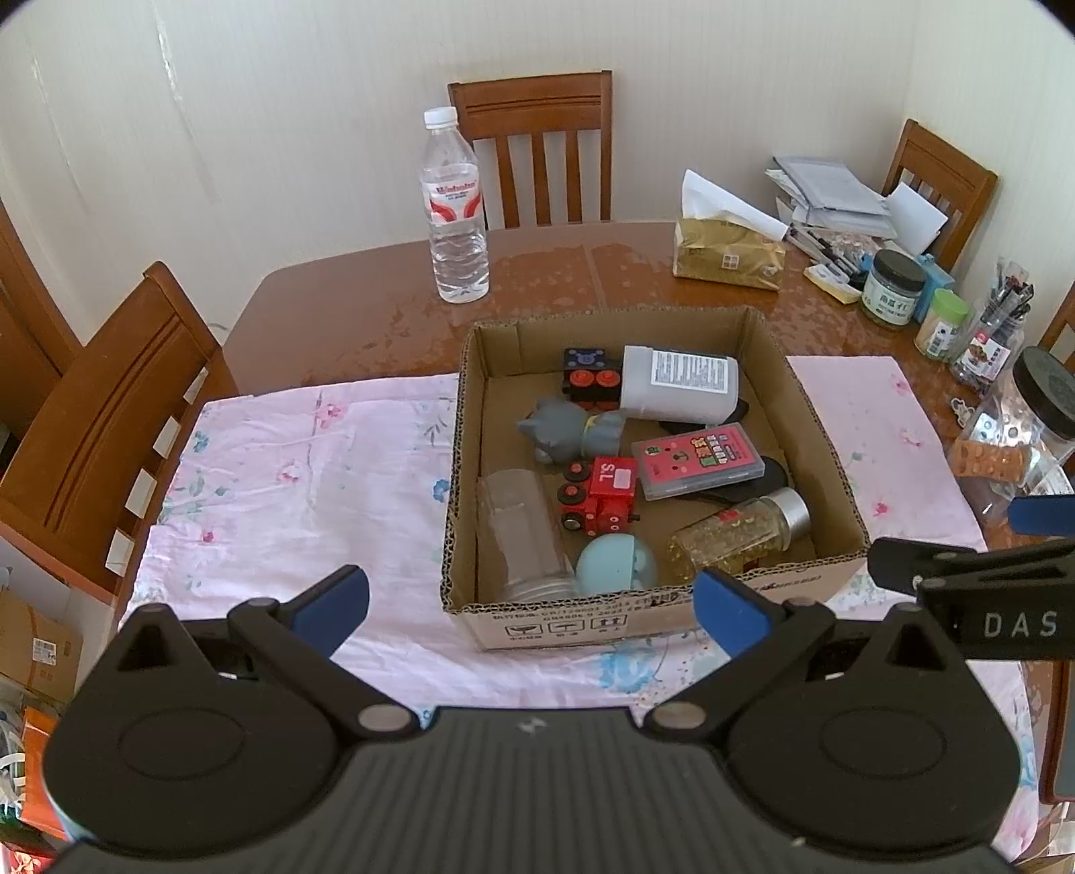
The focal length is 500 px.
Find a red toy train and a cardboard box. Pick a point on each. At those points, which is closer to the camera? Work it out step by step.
Red toy train: at (595, 499), depth ≈ 31.3 cm
Cardboard box: at (509, 365), depth ≈ 43.2 cm
Compare the depths: 31.3 < 43.2
Closer to the camera: red toy train
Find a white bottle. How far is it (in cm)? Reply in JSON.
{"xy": [453, 204], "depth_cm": 44.9}
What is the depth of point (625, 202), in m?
1.23
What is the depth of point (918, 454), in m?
0.36
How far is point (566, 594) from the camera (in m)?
0.27
